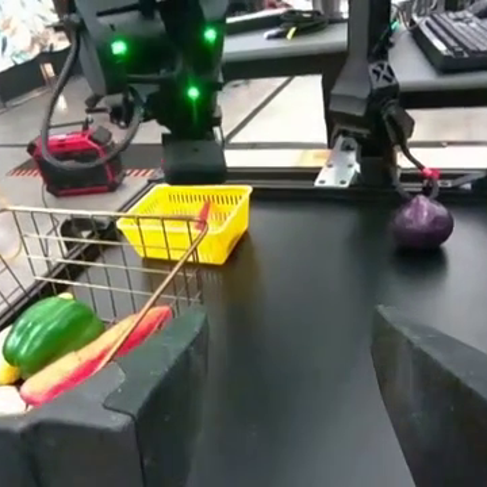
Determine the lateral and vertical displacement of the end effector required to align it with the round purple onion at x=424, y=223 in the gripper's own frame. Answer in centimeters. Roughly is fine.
right by 18cm; down by 8cm

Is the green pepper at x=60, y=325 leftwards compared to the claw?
yep

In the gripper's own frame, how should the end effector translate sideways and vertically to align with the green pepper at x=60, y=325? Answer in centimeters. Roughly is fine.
left by 18cm; down by 14cm

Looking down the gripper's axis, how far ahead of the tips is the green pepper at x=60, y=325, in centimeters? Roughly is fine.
25cm

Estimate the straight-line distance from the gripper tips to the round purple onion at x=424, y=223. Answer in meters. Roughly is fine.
0.41m

